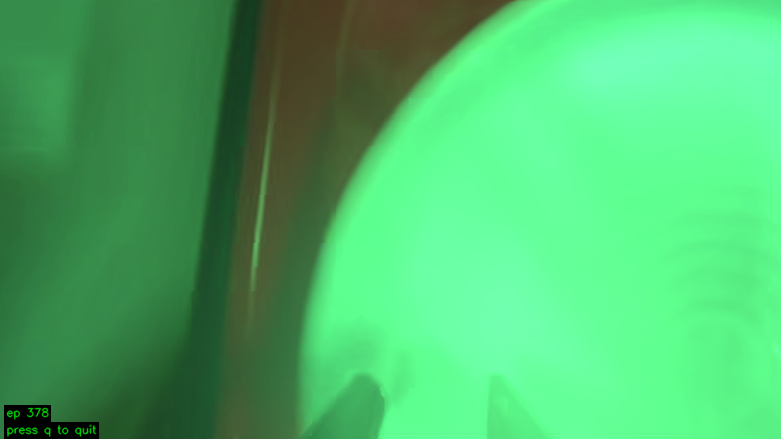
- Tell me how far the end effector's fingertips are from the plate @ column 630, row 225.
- 64 mm.
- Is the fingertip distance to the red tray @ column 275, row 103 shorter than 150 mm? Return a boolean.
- True
